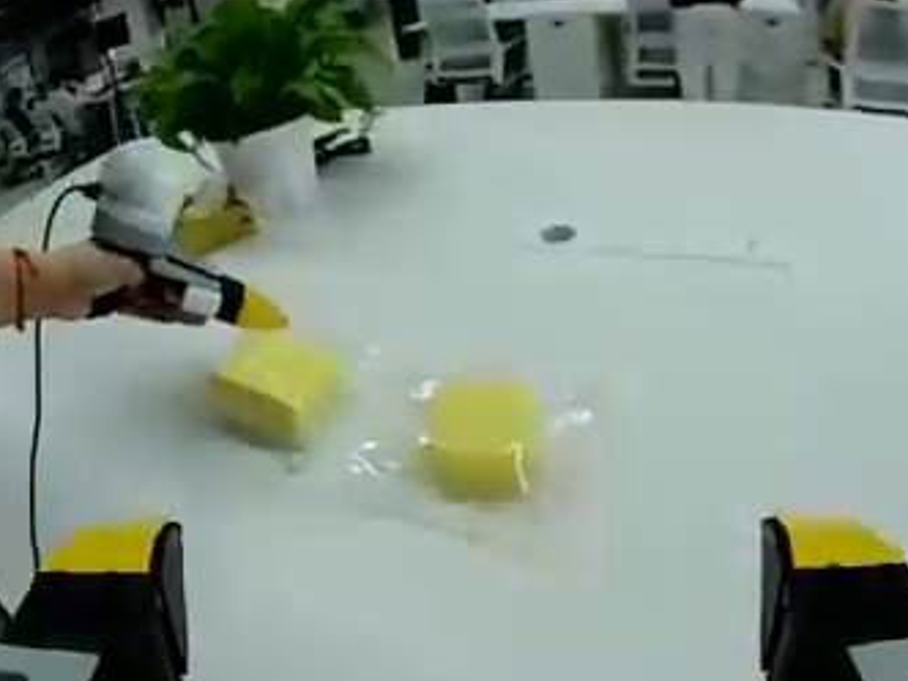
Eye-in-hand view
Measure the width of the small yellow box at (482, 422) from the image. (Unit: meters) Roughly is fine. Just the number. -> 0.07
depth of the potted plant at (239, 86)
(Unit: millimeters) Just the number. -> 664
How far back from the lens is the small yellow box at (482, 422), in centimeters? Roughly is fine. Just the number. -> 35
